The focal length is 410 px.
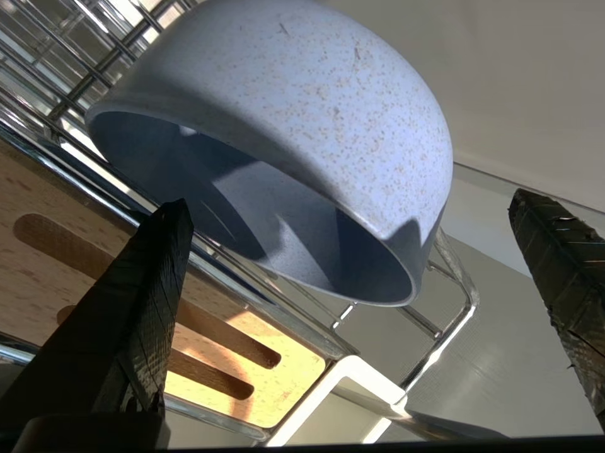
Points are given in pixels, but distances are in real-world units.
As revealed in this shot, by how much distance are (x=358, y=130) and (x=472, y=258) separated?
0.760 feet

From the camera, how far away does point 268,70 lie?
0.081m

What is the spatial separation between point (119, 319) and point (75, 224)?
0.050 m

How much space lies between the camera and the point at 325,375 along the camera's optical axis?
182 mm

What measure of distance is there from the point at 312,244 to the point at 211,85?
0.302 ft

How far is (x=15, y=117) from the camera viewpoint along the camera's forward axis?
0.102 meters

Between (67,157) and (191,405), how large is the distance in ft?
0.332

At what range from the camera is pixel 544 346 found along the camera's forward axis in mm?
223

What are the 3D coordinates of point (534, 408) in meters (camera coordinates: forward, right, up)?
(0.206, 0.121, -0.095)

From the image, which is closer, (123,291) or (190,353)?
(123,291)

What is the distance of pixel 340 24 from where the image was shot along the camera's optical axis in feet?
0.293

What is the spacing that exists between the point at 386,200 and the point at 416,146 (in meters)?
0.016

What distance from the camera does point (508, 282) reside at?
0.846ft

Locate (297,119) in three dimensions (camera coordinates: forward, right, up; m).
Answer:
(0.079, -0.001, 0.021)

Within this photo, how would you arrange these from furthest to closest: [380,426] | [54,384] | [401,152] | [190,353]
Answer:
[380,426]
[190,353]
[401,152]
[54,384]

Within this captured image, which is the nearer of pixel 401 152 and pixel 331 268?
pixel 401 152

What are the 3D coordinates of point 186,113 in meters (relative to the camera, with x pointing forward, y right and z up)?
(0.078, -0.022, 0.021)

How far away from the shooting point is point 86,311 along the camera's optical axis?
0.078 metres

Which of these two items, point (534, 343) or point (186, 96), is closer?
point (186, 96)

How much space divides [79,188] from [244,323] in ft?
0.245

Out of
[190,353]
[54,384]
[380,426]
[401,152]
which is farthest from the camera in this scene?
[380,426]

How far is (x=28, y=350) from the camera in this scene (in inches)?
4.66

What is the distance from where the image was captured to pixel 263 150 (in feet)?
0.250
